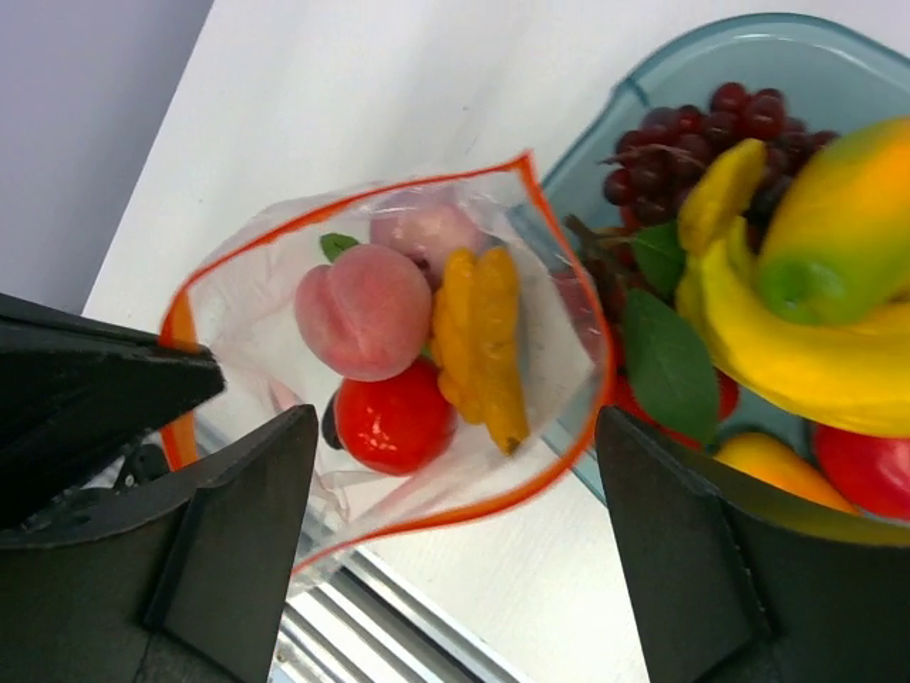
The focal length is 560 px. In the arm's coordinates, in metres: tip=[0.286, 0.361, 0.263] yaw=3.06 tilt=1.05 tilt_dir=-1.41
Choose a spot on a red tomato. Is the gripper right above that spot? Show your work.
Red tomato: at (394, 417)
Spot straight below the gripper: (549, 419)
Offset right in the picture ≈ -0.105 m
Offset up in the picture ≈ 0.000 m
Picture right, in the arm's axes = (cos(yaw), sin(yaw)) = (cos(3.06), sin(3.06)) = (-0.997, 0.082)
Picture up, in the arm's axes = (-sin(yaw), cos(yaw)) = (-0.082, -0.997)
Move = offset right * picture right + offset up * picture up = -0.105 * (-0.997, 0.082) + 0.000 * (-0.082, -0.997) = (0.105, -0.009) m
New position = tip + move = (0.286, 0.361) + (0.105, -0.009) = (0.391, 0.352) m
Distance to move = sqrt(0.105^2 + (-0.009)^2) = 0.105 m
Lined up (within 0.02 m)? 0.105 >= 0.02, so no
